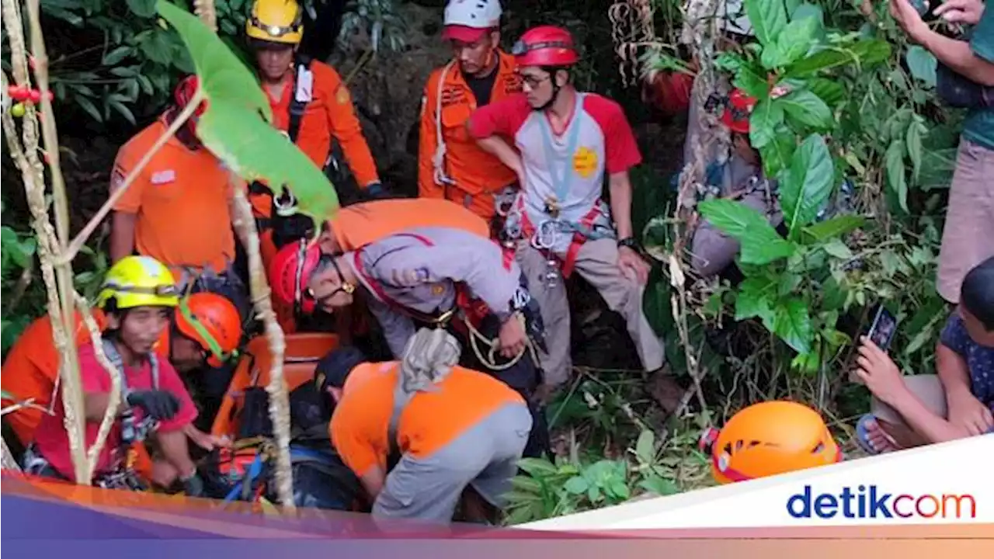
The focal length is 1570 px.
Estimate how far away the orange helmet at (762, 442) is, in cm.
385.4
